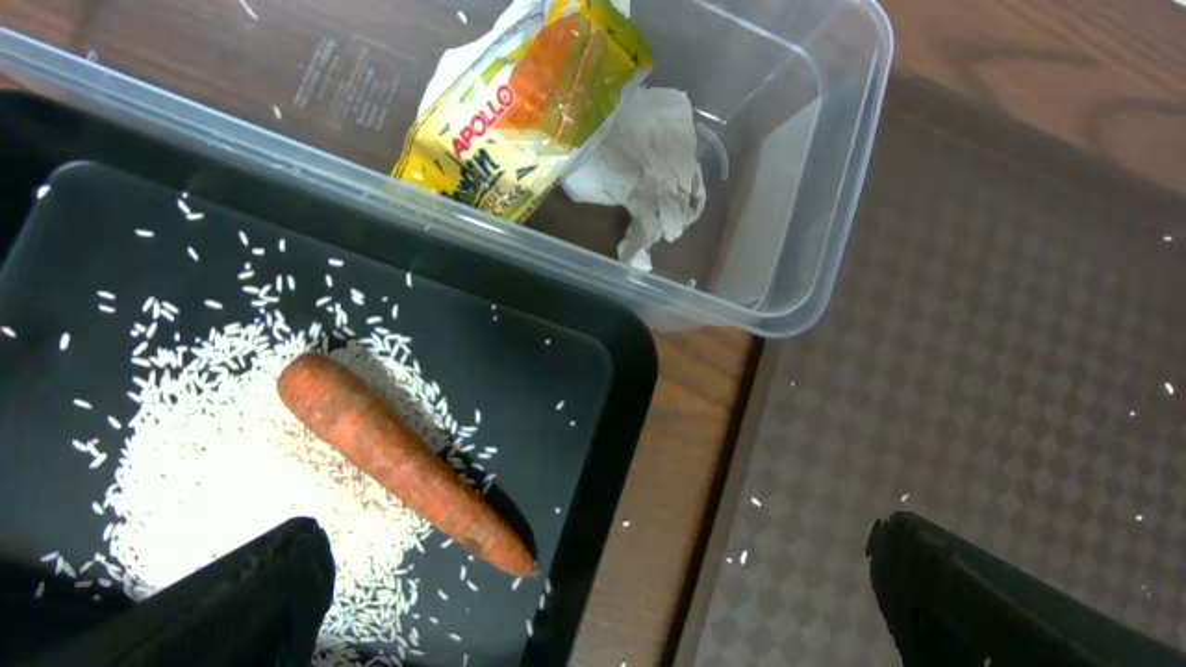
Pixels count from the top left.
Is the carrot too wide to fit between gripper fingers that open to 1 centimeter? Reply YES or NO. YES
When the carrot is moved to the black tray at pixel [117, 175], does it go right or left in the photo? Left
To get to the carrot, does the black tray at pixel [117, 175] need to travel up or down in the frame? Down
